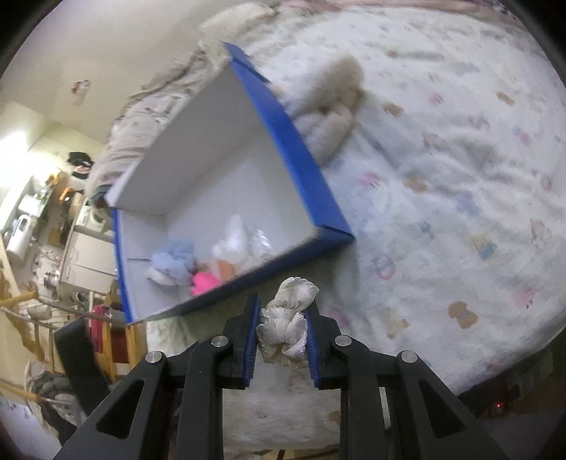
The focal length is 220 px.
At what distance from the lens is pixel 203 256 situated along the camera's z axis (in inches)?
13.51

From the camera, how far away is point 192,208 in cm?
36.8

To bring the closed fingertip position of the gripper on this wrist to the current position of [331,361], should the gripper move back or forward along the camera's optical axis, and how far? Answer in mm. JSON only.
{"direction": "back", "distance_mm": 59}

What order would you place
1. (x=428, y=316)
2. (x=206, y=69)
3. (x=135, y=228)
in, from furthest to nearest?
(x=206, y=69)
(x=135, y=228)
(x=428, y=316)

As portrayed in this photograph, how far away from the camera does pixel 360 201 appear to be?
22.6 centimetres

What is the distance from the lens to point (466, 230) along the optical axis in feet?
0.484

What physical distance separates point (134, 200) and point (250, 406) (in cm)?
39.2

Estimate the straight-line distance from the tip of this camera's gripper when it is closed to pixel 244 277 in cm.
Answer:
5.6

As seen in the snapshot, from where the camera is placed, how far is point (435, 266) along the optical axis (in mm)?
162

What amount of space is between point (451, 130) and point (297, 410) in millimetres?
362

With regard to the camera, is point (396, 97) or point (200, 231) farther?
point (200, 231)

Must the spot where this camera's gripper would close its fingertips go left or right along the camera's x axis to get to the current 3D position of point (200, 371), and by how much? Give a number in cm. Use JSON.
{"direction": "left", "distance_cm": 2.8}

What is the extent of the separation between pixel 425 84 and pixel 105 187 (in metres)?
0.833

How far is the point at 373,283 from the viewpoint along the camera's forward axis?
0.192m

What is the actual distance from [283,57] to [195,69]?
972 millimetres

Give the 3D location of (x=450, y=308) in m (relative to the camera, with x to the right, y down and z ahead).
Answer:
(0.149, 0.056, 0.143)

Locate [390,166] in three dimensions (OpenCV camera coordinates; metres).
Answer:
(0.124, -0.090, 0.214)

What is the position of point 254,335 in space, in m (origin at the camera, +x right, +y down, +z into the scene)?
(-0.012, 0.040, 0.090)

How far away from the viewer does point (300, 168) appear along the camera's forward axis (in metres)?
0.148

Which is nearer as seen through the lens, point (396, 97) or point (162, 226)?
point (396, 97)

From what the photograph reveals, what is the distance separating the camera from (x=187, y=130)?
0.258m

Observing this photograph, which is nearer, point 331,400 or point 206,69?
point 331,400

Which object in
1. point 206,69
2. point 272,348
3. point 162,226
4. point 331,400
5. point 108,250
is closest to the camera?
point 272,348

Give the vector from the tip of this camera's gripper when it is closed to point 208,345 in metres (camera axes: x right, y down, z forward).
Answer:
(-0.029, 0.002, -0.055)

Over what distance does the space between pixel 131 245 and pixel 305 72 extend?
398 mm

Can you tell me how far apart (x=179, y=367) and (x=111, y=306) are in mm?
2380

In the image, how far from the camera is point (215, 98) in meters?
0.225
